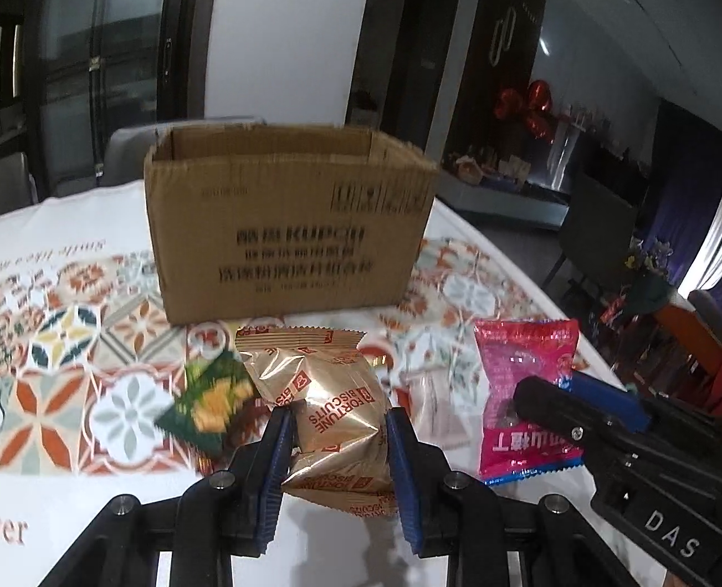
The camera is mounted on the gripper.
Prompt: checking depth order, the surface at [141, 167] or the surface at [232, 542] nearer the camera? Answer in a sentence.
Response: The surface at [232, 542] is closer to the camera.

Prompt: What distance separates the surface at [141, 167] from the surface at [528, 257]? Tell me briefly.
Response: About 2.545 metres, straight-line.

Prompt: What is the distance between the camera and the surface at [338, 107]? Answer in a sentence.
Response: The depth is 1.315 metres.

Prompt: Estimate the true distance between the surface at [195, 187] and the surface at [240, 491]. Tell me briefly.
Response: Looks like 0.201 metres.

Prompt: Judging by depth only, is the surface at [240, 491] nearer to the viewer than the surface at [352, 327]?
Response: yes

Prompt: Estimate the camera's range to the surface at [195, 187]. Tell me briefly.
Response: Close to 0.205 metres.

